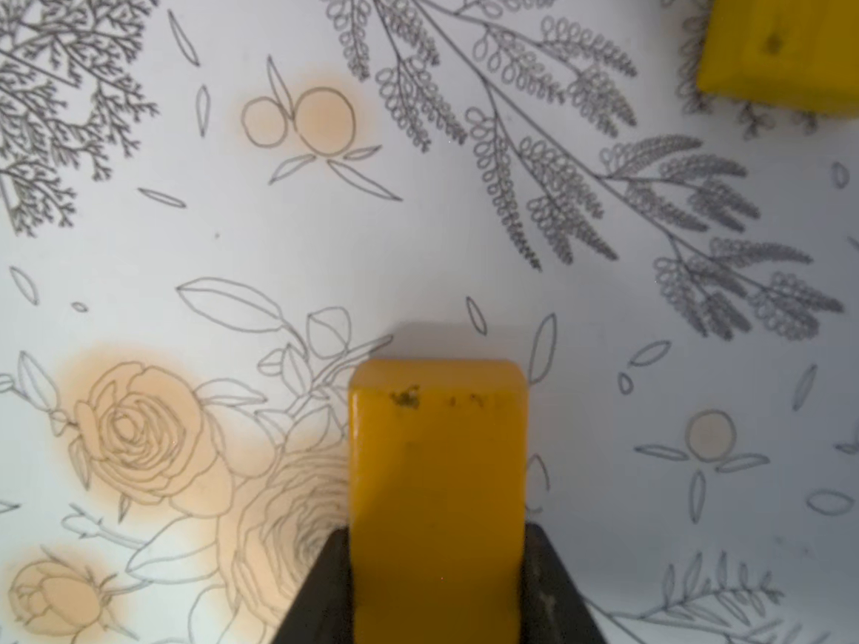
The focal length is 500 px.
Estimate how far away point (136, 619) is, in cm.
10.4
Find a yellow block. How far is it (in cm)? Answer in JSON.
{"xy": [435, 414], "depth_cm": 8.1}
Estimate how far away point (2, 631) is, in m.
0.105
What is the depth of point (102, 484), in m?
0.101
